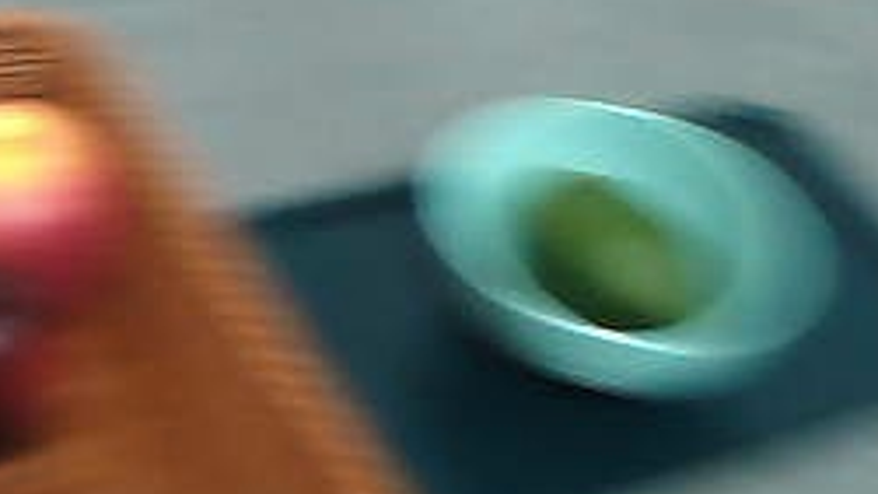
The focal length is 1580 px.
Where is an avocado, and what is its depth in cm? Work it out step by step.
Position in the image: (610, 261)
Edge pixels: (541, 193), (669, 322)
Size in the image = sqrt((669 - 541)^2 + (322 - 193)^2) = 182 px
True size ≈ 6.7 cm
Depth = focal length * true size / size in the image = 1580 * 6.7 / 182 = 58.2 cm
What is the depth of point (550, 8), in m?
0.73
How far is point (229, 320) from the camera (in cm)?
49.9
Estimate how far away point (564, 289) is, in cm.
56.3
